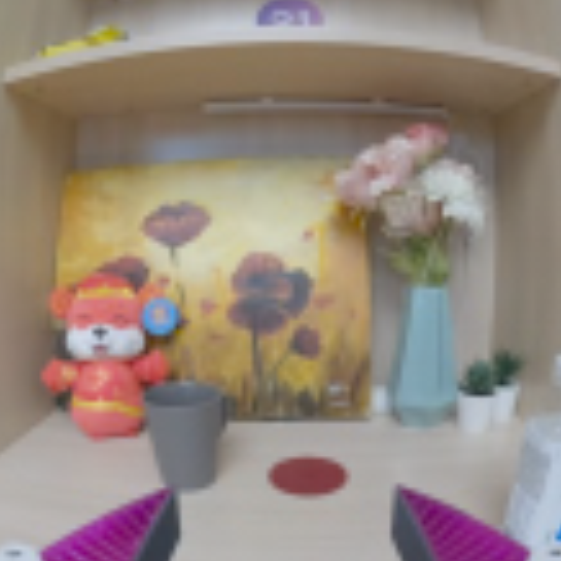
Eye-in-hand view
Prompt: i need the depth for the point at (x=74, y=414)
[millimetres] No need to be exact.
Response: 546 millimetres.

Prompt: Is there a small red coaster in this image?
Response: Yes.

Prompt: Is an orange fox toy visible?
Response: Yes.

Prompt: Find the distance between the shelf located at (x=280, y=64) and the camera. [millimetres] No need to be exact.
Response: 548 millimetres.

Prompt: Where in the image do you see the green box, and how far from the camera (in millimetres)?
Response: I can't find the green box in this picture.

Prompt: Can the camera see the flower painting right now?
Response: Yes.

